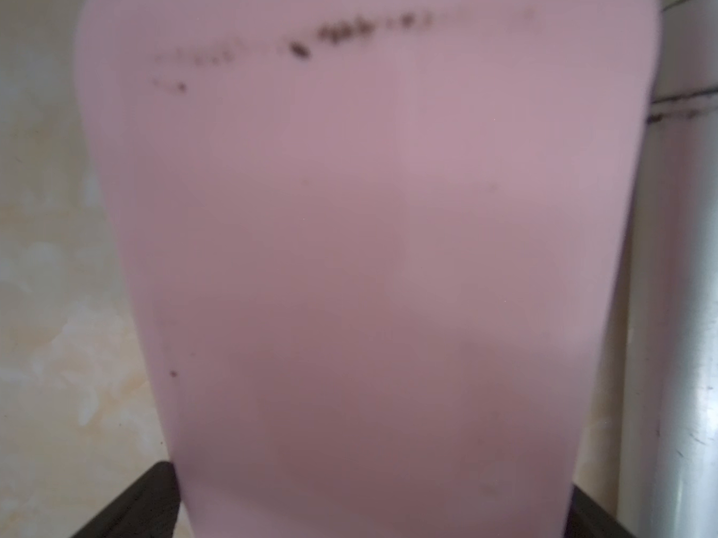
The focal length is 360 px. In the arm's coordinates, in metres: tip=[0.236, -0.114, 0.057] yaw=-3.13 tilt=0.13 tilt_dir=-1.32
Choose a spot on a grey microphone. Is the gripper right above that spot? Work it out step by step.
Grey microphone: pixel (710, 300)
Where the gripper would land: (358, 369)
Offset right in the image ≈ 0.095 m
Offset up in the image ≈ 0.042 m
Image right, in the arm's axes = (cos(yaw), sin(yaw)) = (cos(-3.13), sin(-3.13)) = (-1.000, -0.012)
Image up, in the arm's axes = (-sin(yaw), cos(yaw)) = (0.012, -1.000)
Move = offset right × image right + offset up × image up = 0.095 × (-1.000, -0.012) + 0.042 × (0.012, -1.000) = (-0.094, -0.043) m
New position = tip + move = (0.236, -0.114) + (-0.094, -0.043) = (0.142, -0.157) m
Distance to move = √((-0.094)² + (-0.043)²) = 0.103 m
Lined up (within 0.02 m)? 0.103 ≥ 0.02, so no
